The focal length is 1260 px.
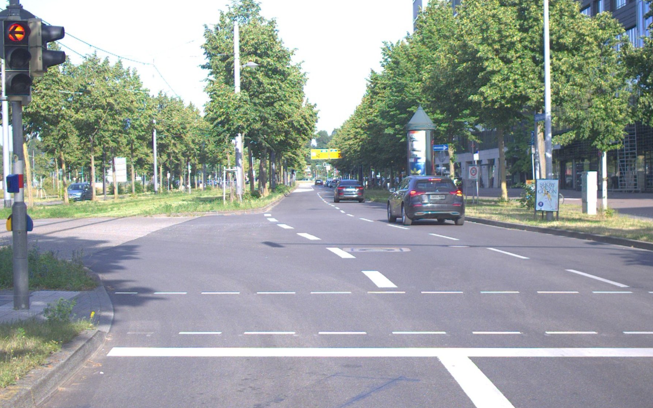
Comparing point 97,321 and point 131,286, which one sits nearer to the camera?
point 97,321

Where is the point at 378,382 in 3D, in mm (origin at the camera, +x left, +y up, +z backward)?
(-377, -1287, -9173)

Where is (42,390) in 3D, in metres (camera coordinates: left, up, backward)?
(1.81, -1.18, -8.05)

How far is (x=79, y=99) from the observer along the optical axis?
76.4m

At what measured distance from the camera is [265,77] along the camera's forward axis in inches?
2566

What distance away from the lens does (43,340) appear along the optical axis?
10299 millimetres

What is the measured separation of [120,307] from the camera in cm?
1443

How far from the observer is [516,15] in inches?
1715

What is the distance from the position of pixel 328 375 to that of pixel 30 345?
7.74 feet

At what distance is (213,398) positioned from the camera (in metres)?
8.56

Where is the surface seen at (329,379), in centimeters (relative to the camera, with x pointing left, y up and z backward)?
(-2, -130, -937)

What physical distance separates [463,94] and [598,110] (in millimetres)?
17243

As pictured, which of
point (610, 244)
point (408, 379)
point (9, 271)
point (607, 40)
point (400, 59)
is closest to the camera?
point (408, 379)

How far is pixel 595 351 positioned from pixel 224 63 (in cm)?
5381

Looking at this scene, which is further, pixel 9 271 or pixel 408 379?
pixel 9 271

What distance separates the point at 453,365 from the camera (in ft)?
32.8

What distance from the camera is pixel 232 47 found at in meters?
64.8

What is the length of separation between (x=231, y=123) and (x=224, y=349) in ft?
150

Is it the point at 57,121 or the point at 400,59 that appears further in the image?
the point at 400,59

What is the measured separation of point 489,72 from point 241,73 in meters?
22.6

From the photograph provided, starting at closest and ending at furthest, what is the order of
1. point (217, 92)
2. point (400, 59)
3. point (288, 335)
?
point (288, 335), point (217, 92), point (400, 59)

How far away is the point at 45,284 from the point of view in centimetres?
1620

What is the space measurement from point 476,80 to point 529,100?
11.3ft
